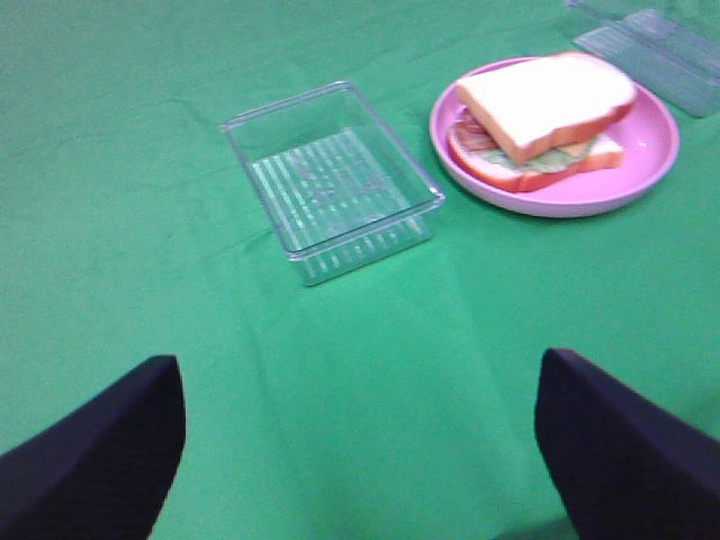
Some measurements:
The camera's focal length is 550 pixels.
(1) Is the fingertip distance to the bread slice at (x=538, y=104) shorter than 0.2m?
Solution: No.
